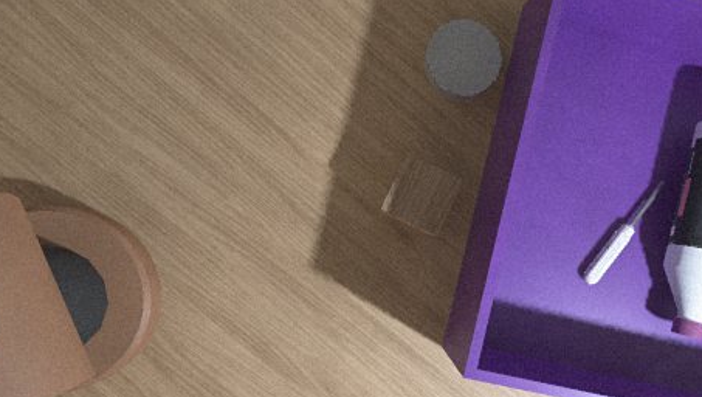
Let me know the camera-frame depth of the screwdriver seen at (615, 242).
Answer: 54.0 centimetres
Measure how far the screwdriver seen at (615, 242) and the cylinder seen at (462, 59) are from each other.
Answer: 20.2 centimetres
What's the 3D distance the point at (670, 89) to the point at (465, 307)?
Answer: 27.5 centimetres
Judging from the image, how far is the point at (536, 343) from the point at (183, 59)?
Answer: 37.4 centimetres
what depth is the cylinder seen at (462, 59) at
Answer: 53.9 centimetres
